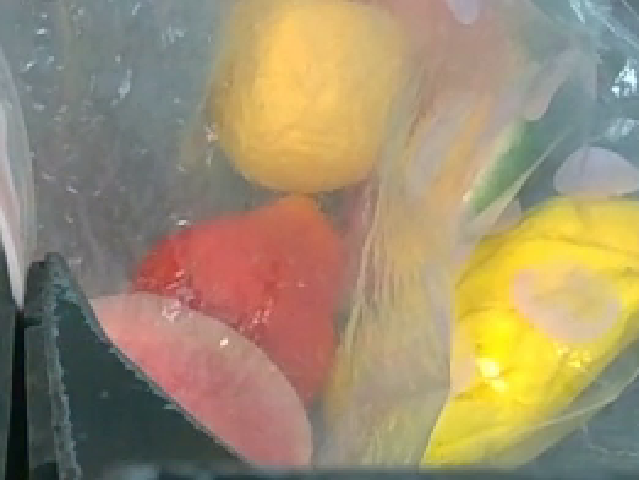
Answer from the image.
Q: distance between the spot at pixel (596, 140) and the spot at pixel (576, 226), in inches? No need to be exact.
2in
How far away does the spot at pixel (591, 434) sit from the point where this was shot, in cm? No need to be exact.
35cm
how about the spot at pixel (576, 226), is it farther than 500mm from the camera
no
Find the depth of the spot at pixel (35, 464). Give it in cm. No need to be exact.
8cm
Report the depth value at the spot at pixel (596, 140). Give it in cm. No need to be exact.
37cm
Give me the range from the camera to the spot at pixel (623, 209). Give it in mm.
348mm
